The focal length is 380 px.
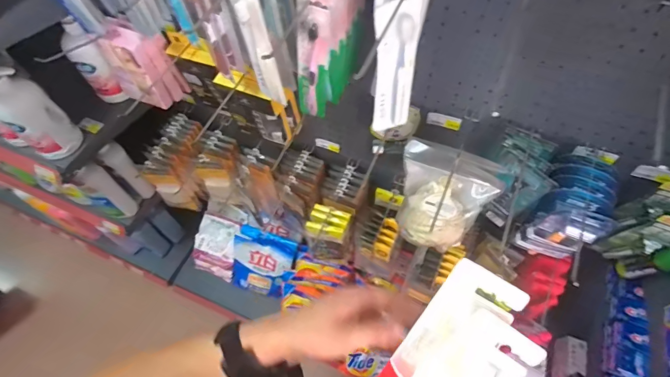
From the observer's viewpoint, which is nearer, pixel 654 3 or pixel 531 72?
pixel 654 3

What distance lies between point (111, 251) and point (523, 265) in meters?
1.334

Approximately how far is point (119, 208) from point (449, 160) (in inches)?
35.35

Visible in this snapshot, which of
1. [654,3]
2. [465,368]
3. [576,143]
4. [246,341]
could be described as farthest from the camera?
[576,143]

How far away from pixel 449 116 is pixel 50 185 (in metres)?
1.094

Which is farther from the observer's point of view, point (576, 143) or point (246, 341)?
point (576, 143)

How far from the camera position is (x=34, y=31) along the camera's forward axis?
2.270 ft

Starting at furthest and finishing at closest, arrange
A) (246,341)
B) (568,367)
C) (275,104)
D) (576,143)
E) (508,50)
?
(568,367) → (275,104) → (576,143) → (508,50) → (246,341)

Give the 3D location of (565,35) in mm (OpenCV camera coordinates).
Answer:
(302, -200, 492)

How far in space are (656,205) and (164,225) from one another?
1.325m

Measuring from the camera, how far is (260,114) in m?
0.776

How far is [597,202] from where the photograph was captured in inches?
22.10

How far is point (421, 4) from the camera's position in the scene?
0.450 metres

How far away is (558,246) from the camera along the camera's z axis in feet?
2.078

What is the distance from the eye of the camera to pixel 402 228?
0.733 m

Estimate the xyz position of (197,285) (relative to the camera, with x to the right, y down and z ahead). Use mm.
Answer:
(-490, 345, 1342)

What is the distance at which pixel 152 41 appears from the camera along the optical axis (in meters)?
0.780

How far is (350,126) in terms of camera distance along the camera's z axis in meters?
0.865

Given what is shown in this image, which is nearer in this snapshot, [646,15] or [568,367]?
[646,15]

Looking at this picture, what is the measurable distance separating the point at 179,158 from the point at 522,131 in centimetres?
82.9

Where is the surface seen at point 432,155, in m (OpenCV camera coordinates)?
(0.166, -0.056, 0.643)

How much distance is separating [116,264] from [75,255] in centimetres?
31.9

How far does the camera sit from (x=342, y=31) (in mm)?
521
